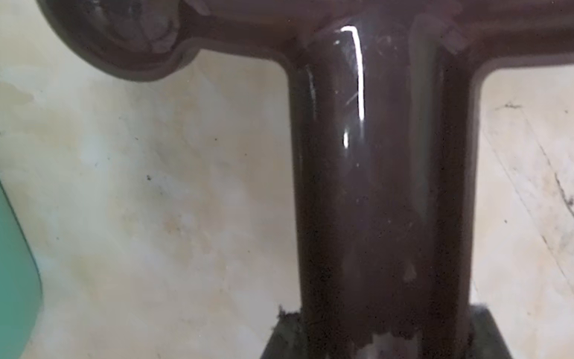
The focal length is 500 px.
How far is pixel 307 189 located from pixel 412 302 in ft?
0.078

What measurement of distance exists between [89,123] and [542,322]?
15.8 cm

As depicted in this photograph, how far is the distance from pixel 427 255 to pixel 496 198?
68 mm

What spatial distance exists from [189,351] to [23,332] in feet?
0.217

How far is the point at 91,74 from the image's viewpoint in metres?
0.169

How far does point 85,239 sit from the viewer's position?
216 millimetres

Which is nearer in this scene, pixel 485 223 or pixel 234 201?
pixel 485 223

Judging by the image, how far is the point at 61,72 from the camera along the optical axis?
174mm

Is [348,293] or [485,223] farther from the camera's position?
[485,223]

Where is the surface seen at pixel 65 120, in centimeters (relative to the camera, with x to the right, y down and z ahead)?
(-7.3, -2.1, 18.5)

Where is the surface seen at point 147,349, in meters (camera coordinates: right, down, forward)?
(-0.055, 0.063, 0.242)

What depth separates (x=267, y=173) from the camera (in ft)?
0.538

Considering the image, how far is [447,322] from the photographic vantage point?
8.2 cm

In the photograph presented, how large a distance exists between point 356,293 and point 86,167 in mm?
138

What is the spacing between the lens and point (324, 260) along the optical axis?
0.277ft

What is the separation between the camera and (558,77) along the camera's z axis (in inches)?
4.39

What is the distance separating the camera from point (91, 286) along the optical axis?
232 mm

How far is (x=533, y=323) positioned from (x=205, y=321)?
0.400 feet

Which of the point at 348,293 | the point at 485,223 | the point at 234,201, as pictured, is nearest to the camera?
the point at 348,293

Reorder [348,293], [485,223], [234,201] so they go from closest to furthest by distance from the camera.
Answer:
[348,293] < [485,223] < [234,201]

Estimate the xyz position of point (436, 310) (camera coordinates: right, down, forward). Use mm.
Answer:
(24, 19, 82)

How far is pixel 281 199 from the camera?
168mm
